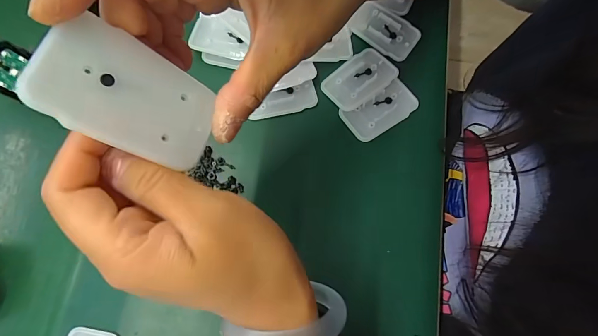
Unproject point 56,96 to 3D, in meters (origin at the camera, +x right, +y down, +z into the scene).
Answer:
(-0.087, -0.026, 0.119)

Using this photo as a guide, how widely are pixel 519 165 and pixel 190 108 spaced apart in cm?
20.4

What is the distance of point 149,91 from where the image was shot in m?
0.14

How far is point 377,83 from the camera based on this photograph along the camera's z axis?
1.020 ft

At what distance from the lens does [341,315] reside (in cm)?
17.2

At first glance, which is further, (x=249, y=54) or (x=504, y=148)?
(x=504, y=148)

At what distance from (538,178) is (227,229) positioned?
7.56 inches

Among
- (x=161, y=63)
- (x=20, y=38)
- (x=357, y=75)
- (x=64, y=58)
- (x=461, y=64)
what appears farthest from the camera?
(x=461, y=64)

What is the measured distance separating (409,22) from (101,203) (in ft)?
1.06

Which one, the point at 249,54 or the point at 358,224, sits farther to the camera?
the point at 358,224

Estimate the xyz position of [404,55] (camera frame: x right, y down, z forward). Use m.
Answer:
(0.104, -0.110, 0.326)

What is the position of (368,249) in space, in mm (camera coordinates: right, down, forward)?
(66, 78, 316)

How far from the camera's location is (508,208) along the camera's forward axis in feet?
0.69

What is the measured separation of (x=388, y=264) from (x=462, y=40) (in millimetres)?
1195

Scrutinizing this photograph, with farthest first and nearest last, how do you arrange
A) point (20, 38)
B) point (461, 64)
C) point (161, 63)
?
1. point (461, 64)
2. point (20, 38)
3. point (161, 63)

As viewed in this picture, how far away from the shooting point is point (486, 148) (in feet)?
0.76

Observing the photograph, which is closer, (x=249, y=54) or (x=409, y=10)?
(x=249, y=54)

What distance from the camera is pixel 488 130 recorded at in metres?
0.24

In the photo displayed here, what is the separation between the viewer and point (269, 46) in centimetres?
14.8

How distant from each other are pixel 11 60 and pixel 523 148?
16.54 inches

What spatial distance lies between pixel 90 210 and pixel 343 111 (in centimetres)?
22.7

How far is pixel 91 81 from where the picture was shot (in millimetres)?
126

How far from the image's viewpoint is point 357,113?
12.08 inches
